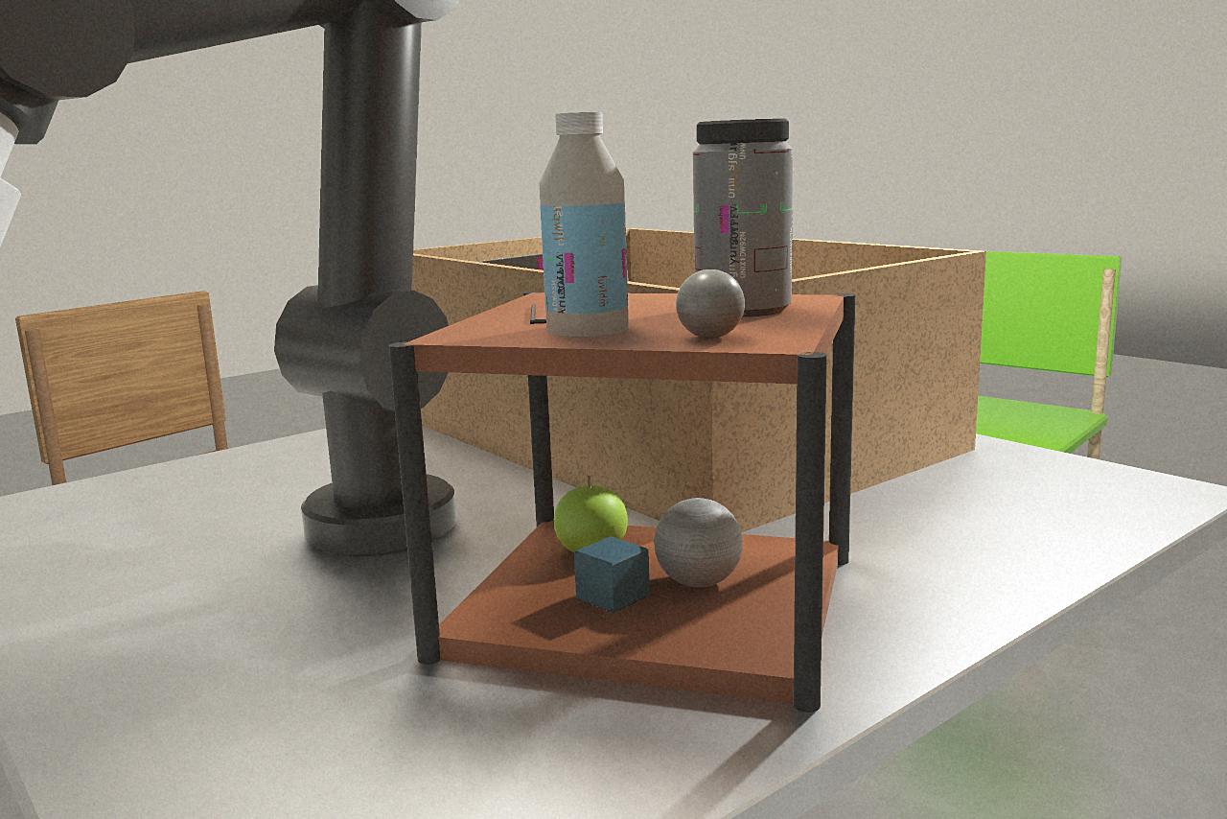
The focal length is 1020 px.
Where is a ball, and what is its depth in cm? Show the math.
Position in the image: (698, 542)
Endpoints: (666, 511), (729, 573)
Size in pixels = sqrt((729 - 666)^2 + (573 - 511)^2) = 88 px
True size ≈ 6.4 cm
Distance from the camera = focal length * true size / size in pixels = 1020 * 6.4 / 88 = 74.2 cm
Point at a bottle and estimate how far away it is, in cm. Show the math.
Position in the image: (583, 232)
Endpoints: (541, 226), (625, 222)
Size in pixels = sqrt((625 - 541)^2 + (226 - 222)^2) = 84 px
True size ≈ 5.3 cm
Distance from the camera = focal length * true size / size in pixels = 1020 * 5.3 / 84 = 64.4 cm
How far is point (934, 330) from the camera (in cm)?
104.7
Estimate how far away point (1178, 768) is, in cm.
188.5
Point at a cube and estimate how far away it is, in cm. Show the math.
Position in the image: (612, 573)
Endpoints: (610, 536), (613, 612)
Size in pixels = sqrt((613 - 610)^2 + (612 - 536)^2) = 76 px
True size ≈ 5.8 cm
Distance from the camera = focal length * true size / size in pixels = 1020 * 5.8 / 76 = 77.8 cm
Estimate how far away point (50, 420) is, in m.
2.173
